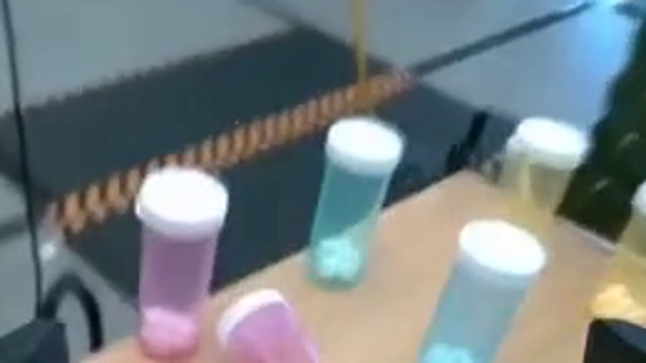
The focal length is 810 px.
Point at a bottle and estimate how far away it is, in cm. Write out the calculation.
Location: (500, 259)
Endpoints: (442, 296), (507, 328)
Size in the image = √((507 − 442)² + (328 − 296)²) = 72 px
Physical size ≈ 2.2 cm
Distance from the camera = focal length × physical size ÷ size in the image = 810 × 2.2 ÷ 72 = 24.8 cm
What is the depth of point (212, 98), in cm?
250.5
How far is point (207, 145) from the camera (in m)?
2.28
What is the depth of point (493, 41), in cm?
319.2
